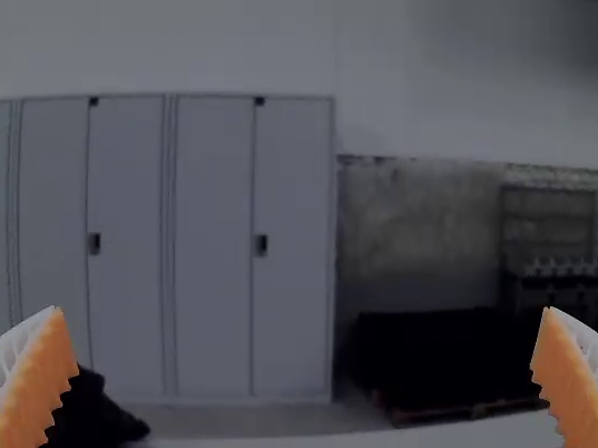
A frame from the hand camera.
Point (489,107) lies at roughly 9.9 feet from the camera.
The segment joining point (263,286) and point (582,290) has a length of 10.1 feet.
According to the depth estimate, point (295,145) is 6.5 feet from the camera.
